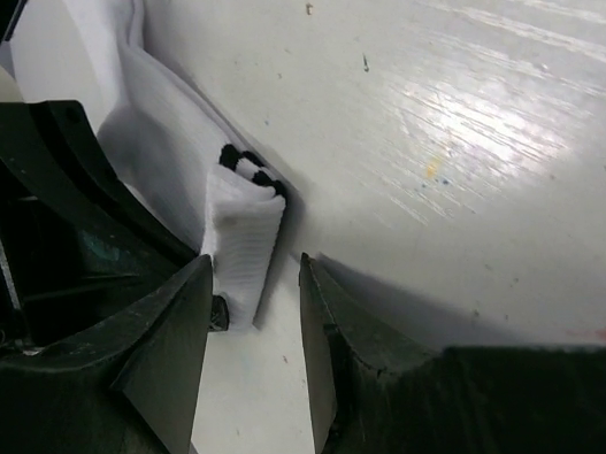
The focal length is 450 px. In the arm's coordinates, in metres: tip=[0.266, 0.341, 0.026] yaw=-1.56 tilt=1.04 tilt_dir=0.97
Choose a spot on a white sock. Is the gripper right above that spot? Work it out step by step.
White sock: at (168, 145)
Going straight down, the gripper lands at: (292, 255)
Error right in the image ~ -0.089 m
Error up in the image ~ 0.024 m
Image right, in the arm's axes = (cos(yaw), sin(yaw)) = (cos(-1.56), sin(-1.56)) = (0.011, -1.000)
Image up, in the arm's axes = (-sin(yaw), cos(yaw)) = (1.000, 0.011)
Move = error right * image right + error up * image up = -0.089 * (0.011, -1.000) + 0.024 * (1.000, 0.011) = (0.023, 0.089) m
Goal = tip + move = (0.266, 0.341) + (0.023, 0.089) = (0.289, 0.430) m
Length of the move = sqrt(0.023**2 + 0.089**2) = 0.092 m
Lined up (within 0.02 m)? 0.092 >= 0.02, so no
